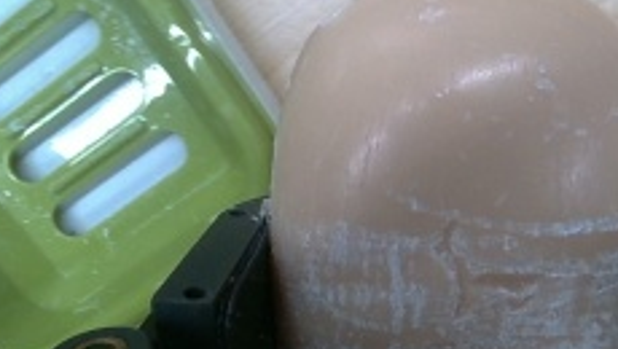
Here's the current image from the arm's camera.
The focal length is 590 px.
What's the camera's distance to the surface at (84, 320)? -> Approximately 15.3 cm
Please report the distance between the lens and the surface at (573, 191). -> Approximately 6.9 cm
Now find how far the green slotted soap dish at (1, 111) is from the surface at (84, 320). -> Approximately 5.9 cm
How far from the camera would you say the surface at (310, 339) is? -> Approximately 7.8 cm
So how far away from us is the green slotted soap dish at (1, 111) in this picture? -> Approximately 16.7 cm
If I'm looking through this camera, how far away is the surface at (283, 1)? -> Approximately 15.9 cm
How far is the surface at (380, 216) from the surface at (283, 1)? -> Approximately 10.2 cm
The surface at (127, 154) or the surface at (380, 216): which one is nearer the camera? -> The surface at (380, 216)
